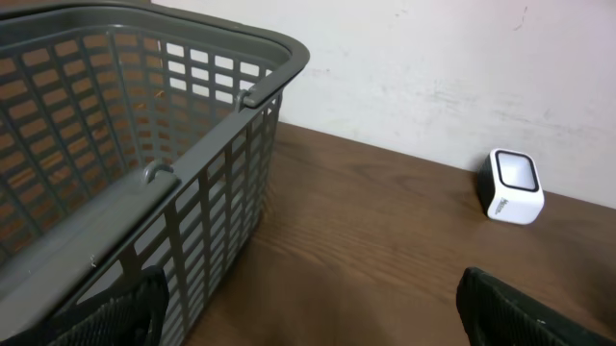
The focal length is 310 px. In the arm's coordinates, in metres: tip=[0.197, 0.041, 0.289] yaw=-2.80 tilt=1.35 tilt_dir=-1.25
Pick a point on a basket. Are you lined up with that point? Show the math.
Basket: pixel (141, 85)
Spot straight below the gripper: below the image
Gap right in the image ≈ -0.222 m
Gap up in the image ≈ 0.359 m
Image right, in the arm's axes = (cos(yaw), sin(yaw)) = (cos(-2.80), sin(-2.80)) = (-0.942, -0.335)
Image up, in the arm's axes = (-sin(yaw), cos(yaw)) = (0.335, -0.942)
Move = gap right × image right + gap up × image up = -0.222 × (-0.942, -0.335) + 0.359 × (0.335, -0.942) = (0.329, -0.264) m
Goal = tip + move = (0.197, 0.041) + (0.329, -0.264) = (0.526, -0.223) m
Distance to move = √(0.329² + (-0.264)²) = 0.422 m
Lined up (within 0.02 m)? 0.422 ≥ 0.02, so no
